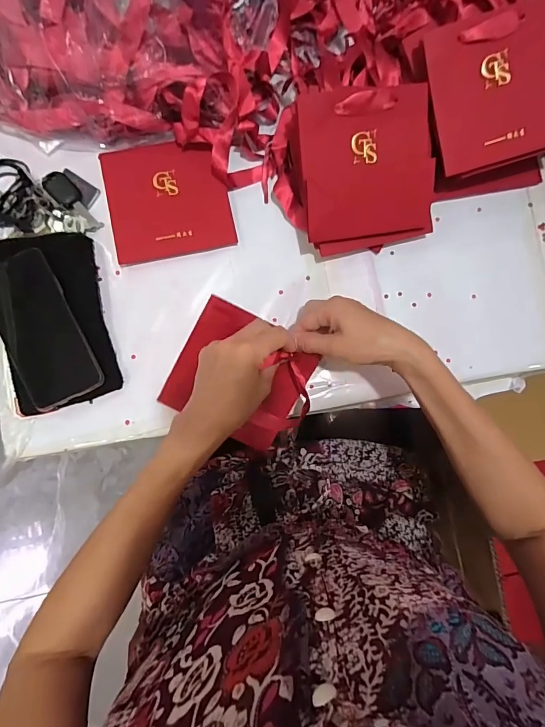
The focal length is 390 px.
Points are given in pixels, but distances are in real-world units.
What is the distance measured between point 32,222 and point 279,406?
1.180 feet

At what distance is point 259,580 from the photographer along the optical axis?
0.286 m

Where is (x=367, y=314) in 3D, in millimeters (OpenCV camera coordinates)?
(91, -47, 373)

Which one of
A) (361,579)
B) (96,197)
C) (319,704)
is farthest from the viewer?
(96,197)

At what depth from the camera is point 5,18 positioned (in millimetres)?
403

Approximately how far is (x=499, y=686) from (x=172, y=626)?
21.3 centimetres

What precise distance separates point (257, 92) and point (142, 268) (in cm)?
26.1

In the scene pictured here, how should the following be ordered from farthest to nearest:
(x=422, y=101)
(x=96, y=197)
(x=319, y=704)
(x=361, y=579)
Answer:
(x=96, y=197) → (x=422, y=101) → (x=361, y=579) → (x=319, y=704)

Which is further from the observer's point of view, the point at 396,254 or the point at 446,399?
the point at 396,254

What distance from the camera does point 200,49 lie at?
43.5 cm

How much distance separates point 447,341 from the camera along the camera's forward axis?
18.75 inches

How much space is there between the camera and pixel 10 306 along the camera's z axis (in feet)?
1.372

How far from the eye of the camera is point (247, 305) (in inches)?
18.56

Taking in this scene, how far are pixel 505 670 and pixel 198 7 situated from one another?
642 mm

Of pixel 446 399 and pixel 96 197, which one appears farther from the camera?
pixel 96 197

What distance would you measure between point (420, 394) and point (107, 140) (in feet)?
1.463

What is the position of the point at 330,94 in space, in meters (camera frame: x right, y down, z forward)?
(0.058, -0.269, 0.386)

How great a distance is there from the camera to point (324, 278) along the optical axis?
0.472m

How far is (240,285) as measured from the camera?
47.1 centimetres

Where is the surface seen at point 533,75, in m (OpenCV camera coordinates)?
(0.273, -0.301, 0.405)

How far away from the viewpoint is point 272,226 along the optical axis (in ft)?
1.548

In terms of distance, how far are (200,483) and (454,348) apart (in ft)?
1.231
